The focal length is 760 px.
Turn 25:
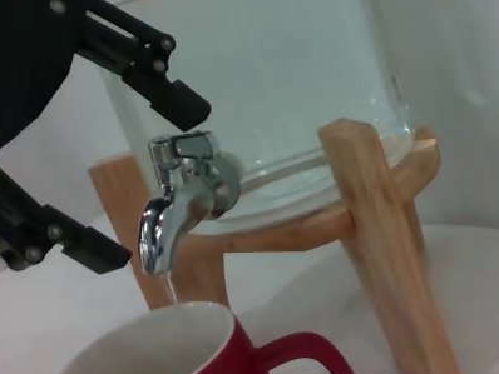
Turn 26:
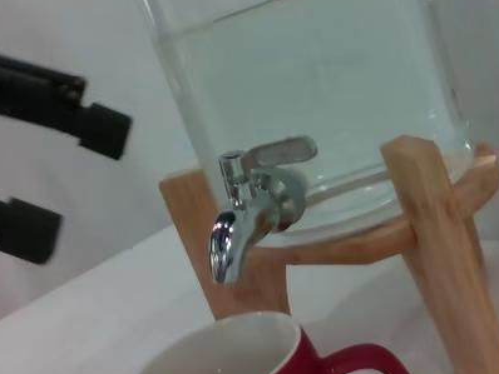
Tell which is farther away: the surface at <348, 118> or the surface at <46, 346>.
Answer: The surface at <46, 346>
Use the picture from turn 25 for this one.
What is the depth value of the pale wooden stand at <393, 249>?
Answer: 33.8 cm
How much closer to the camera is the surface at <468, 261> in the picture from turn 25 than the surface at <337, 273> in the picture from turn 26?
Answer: 12.2 cm
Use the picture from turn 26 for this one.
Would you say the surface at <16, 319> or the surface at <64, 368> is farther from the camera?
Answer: The surface at <16, 319>
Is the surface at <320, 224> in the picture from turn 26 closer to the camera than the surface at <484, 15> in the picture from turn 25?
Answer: Yes
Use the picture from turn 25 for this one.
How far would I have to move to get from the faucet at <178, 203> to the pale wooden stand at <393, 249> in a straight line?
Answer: 9.9 cm
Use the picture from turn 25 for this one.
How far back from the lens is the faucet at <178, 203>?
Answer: 34.3 cm
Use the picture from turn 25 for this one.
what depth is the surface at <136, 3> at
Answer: 35.4 cm
